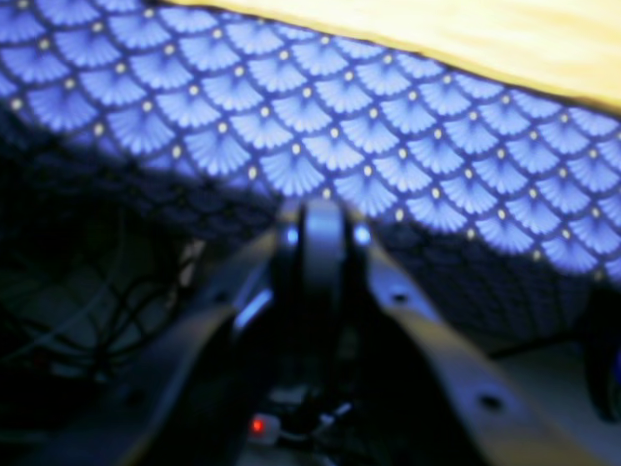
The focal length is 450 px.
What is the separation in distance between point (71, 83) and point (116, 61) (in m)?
0.027

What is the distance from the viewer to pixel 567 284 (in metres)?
0.253

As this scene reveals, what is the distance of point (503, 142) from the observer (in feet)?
0.884

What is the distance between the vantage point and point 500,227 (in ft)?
0.806

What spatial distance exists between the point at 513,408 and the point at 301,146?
0.198 metres

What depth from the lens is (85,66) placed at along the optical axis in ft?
0.789

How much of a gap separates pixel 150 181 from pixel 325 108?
4.04 inches

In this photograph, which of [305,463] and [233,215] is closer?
[233,215]

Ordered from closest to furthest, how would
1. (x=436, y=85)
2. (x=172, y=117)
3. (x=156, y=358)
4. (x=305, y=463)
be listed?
(x=156, y=358)
(x=172, y=117)
(x=436, y=85)
(x=305, y=463)

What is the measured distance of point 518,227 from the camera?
24.7cm

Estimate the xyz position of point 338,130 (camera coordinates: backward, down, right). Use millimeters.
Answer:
(-252, -56, 15)

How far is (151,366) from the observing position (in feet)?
0.221

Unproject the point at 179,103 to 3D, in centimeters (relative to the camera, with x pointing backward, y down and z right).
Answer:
(-24.0, -6.7, -6.9)

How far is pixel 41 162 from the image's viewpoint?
23.9cm

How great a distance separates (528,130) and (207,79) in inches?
7.49

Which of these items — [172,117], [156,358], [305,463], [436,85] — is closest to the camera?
[156,358]

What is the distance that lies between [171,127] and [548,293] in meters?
0.232

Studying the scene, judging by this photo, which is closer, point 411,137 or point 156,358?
point 156,358

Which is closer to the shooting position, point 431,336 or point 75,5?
point 431,336

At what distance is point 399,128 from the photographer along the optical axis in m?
0.260

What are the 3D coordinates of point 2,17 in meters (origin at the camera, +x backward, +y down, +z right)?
(-0.240, -0.112, -0.161)

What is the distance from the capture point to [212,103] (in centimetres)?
24.5

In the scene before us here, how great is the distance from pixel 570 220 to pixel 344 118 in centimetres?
13.9
